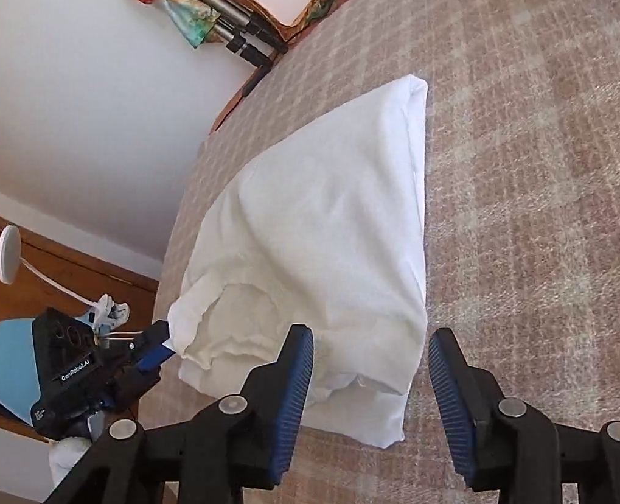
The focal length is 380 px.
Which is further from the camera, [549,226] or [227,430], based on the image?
[549,226]

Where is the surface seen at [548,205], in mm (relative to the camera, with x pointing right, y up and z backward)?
(92, 18, -123)

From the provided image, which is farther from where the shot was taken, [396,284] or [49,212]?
[49,212]

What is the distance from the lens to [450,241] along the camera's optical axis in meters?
0.159

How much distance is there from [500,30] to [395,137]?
0.096 m

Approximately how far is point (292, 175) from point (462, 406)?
0.575 ft

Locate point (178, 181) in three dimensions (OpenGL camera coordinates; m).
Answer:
(-0.382, 0.198, -1.020)

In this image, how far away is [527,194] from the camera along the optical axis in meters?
0.132

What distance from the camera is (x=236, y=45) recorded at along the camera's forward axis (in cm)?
49.2

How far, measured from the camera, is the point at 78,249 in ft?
5.003

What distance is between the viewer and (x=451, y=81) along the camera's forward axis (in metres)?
0.190

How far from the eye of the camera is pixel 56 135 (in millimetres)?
855

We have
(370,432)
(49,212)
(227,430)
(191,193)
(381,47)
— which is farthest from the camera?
(49,212)

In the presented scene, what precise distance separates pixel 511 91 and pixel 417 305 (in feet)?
0.375

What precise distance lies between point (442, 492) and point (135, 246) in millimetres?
1751

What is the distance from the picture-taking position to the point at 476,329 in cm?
13.4

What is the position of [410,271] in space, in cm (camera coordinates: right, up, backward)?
(4.2, -0.8, -15.2)

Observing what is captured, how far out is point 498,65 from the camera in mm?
163

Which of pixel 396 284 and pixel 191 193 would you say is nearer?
pixel 396 284

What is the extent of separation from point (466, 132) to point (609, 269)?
0.334ft

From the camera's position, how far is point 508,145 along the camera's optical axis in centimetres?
14.6

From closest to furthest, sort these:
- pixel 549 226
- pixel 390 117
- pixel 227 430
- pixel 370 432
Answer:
pixel 227 430 → pixel 549 226 → pixel 370 432 → pixel 390 117
